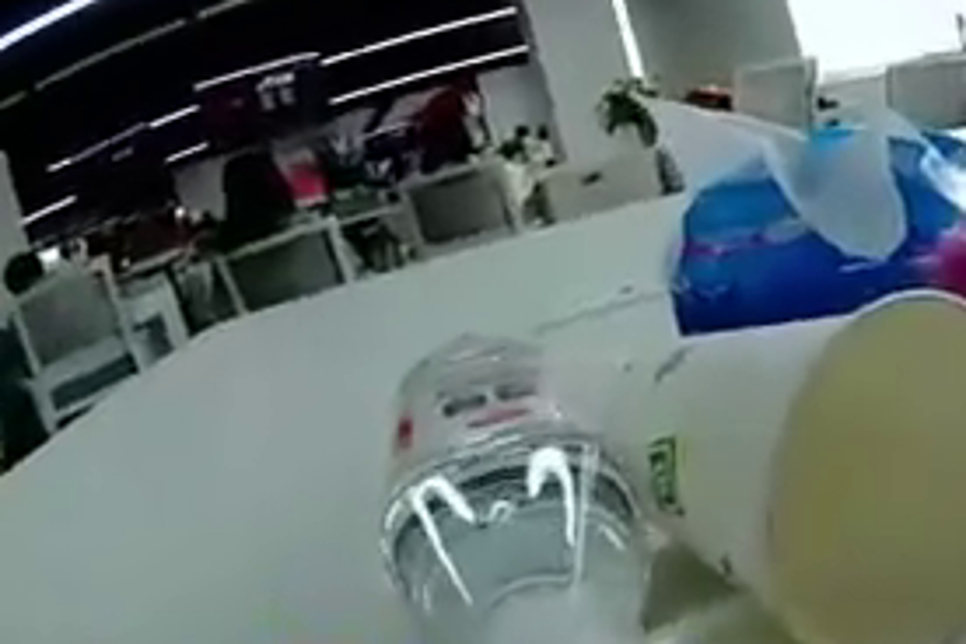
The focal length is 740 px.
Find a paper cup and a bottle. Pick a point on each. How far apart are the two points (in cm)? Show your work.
Paper cup: pixel (841, 460), depth ≈ 11.8 cm
Bottle: pixel (512, 523), depth ≈ 13.4 cm
Gap in the image plane ≈ 5.8 cm
Depth gap = 13.4 - 11.8 = 1.6 cm
Distance = √(gap in the image plane² + depth gap²) = √(5.8² + 1.6²) = 6.0 cm
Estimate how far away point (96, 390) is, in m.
2.560
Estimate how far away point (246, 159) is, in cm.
240.1
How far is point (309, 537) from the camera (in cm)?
26.3
